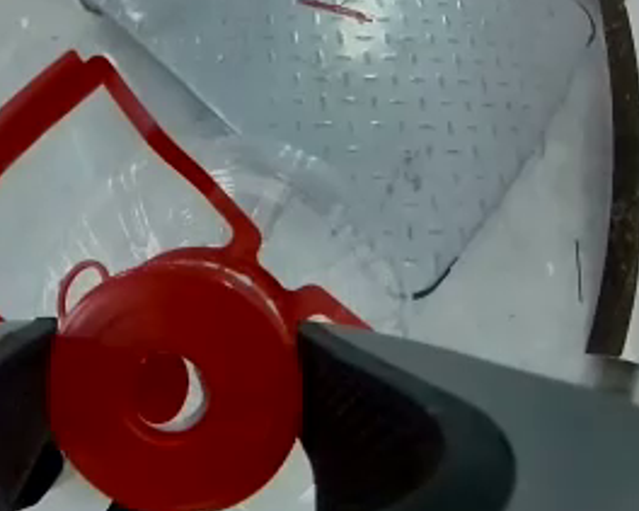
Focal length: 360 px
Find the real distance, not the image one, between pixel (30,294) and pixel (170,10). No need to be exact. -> About 572 mm.
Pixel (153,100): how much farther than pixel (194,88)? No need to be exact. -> About 141 mm.
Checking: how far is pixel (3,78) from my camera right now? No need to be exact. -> About 547 mm.
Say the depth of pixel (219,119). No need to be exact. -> About 462 mm.
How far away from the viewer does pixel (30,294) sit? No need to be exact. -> About 548 mm.
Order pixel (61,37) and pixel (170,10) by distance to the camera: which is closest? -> Pixel (170,10).
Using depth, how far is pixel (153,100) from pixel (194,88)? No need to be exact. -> About 204 mm.
